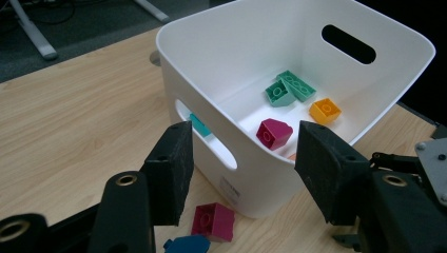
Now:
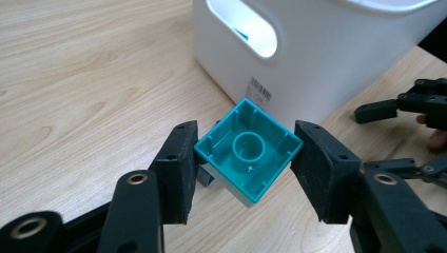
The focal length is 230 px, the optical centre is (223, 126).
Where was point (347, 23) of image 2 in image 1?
[287, 172]
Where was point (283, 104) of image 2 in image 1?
[251, 202]
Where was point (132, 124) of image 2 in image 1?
hidden
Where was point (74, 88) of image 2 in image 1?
[64, 183]
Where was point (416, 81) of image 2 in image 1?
[374, 155]
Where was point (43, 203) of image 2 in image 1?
out of view
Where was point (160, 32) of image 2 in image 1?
[143, 110]
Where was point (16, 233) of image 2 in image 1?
on the gripper
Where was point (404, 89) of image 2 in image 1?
[371, 144]
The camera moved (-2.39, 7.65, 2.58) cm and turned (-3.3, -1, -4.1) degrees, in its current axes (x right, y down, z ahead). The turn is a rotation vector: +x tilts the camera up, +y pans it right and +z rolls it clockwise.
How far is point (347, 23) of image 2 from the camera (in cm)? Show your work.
Same point in image 1: (287, 172)
Lens distortion: small
With the camera's turn undone = (287, 172) rotated by (3.3, 1, 4.1) degrees = (288, 163)
Parallax in y = 163 - 23 = 140 px
Pixels from centre = 163 - 126 = 37 px
Depth = (focal length * move down - pixels from centre * move ahead) / parallax = (230 * 7.65 - 37 * 2.58) / 140 = (1759.5 - 95.46) / 140 = 1664.04 / 140 = 11.9 cm
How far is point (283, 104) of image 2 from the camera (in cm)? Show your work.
Same point in image 1: (251, 202)
Lens distortion: small
With the camera's turn undone = (251, 202) rotated by (3.3, 1, 4.1) degrees = (250, 190)
Parallax in y = 190 - 104 = 86 px
Pixels from centre = 190 - 126 = 64 px
Depth = (focal length * move down - pixels from centre * move ahead) / parallax = (230 * 7.65 - 64 * 2.58) / 86 = (1759.5 - 165.12) / 86 = 1594.38 / 86 = 18.5 cm
